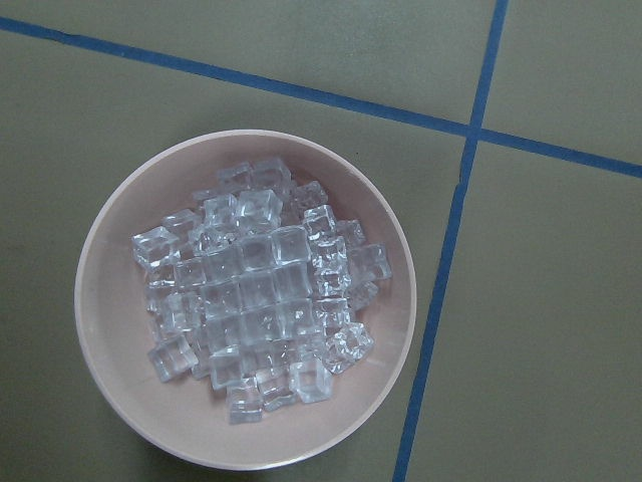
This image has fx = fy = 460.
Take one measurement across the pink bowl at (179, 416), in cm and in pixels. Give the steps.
Physical span ≈ 20.1 cm
Edge pixels: (75, 300), (415, 300)
Span in the image = 415 − 75 = 340 px
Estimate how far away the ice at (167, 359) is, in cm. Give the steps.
Physical span ≈ 2.7 cm
Edge pixels: (154, 367), (189, 347)
Span in the image = √((189 − 154)² + (367 − 347)²) = 40 px
Depth = focal length × physical span / span in the image = 460 × 2.7 / 40 = 31.1 cm
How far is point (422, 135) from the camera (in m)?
0.379
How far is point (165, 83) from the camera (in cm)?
37.1
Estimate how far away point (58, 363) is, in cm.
36.5
